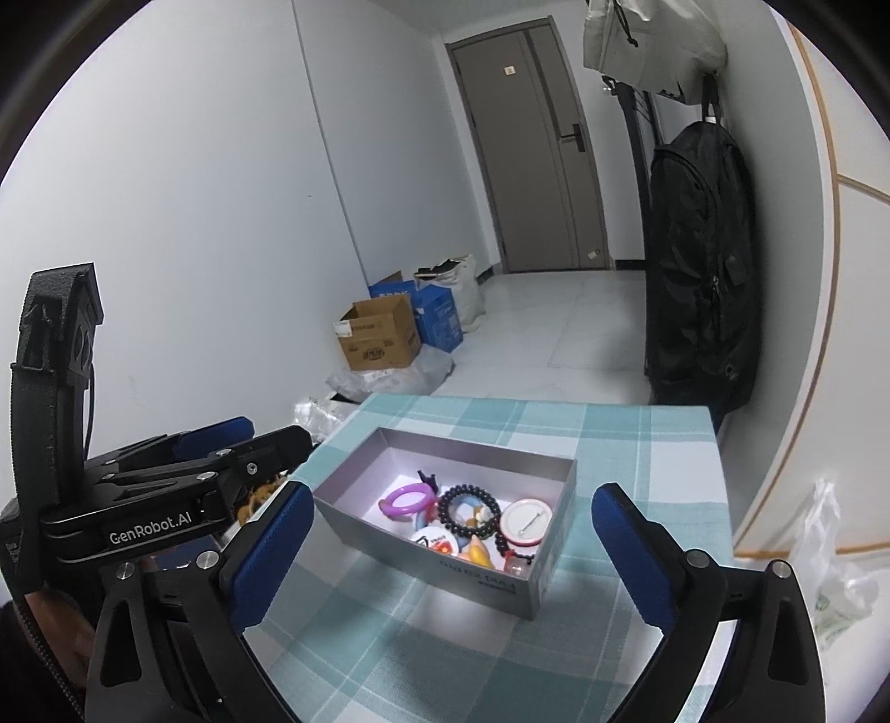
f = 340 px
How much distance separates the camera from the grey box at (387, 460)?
31.8 cm.
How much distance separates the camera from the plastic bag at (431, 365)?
129.0 cm.
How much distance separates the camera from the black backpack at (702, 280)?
32.4 cm.
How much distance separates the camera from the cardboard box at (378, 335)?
118.6 cm.
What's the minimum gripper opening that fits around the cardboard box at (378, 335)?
29.1 cm.
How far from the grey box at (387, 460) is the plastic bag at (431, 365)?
98.4 cm.
